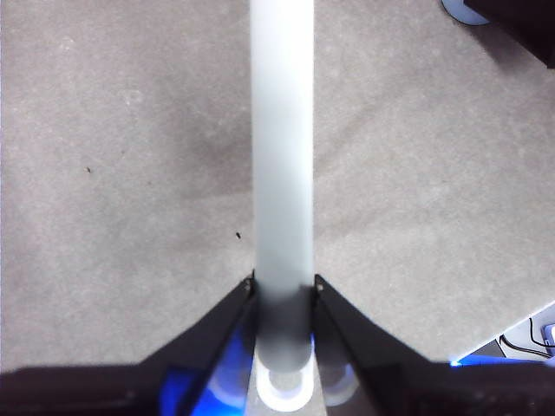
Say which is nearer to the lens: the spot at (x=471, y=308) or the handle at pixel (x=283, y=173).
handle at pixel (x=283, y=173)
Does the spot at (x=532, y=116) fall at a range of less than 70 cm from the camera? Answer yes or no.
yes
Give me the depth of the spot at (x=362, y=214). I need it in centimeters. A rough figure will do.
30
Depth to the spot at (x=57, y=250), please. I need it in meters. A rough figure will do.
0.28
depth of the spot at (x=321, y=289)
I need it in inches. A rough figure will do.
5
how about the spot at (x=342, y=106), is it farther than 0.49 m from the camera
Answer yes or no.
no
